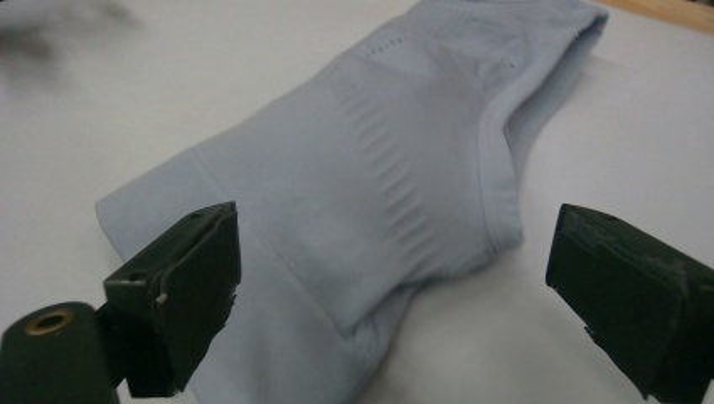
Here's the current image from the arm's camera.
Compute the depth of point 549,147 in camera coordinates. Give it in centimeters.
22.4
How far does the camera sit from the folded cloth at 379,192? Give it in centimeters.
17.8
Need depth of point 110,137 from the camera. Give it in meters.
0.262
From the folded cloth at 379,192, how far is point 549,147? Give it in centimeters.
12.1
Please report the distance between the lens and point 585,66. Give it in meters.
0.273
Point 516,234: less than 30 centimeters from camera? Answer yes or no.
Yes.
